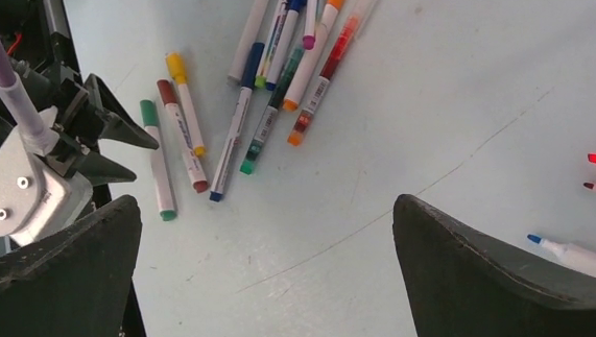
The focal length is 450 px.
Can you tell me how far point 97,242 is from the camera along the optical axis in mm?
109

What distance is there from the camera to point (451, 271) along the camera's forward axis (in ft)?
0.34

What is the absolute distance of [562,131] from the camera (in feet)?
0.95

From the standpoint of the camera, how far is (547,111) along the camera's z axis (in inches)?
11.62

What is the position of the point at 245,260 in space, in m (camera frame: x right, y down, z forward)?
(-0.042, 0.072, 0.354)

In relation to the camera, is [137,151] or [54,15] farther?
[54,15]

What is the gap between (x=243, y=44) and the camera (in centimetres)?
39.0

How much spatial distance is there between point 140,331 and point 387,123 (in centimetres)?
26.8

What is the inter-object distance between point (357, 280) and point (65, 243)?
245 mm

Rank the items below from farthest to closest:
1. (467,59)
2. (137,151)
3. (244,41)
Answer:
(137,151)
(244,41)
(467,59)

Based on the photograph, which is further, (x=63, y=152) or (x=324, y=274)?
(x=324, y=274)

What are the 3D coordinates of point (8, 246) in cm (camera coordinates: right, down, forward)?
(-30.8, 8.4, 45.9)

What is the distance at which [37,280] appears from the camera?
8.2 centimetres

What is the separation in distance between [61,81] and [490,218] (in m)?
0.29

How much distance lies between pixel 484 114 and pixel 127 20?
14.75 inches

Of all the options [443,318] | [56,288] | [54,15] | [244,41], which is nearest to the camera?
[56,288]

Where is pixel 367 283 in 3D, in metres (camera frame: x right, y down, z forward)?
(0.047, 0.078, 0.314)

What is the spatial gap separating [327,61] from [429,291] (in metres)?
0.27

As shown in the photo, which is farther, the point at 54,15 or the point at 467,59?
the point at 54,15

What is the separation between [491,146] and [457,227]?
21.2 centimetres

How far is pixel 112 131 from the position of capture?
12.15 inches

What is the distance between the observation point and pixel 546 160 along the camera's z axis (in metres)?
0.29

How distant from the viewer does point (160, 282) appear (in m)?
0.38
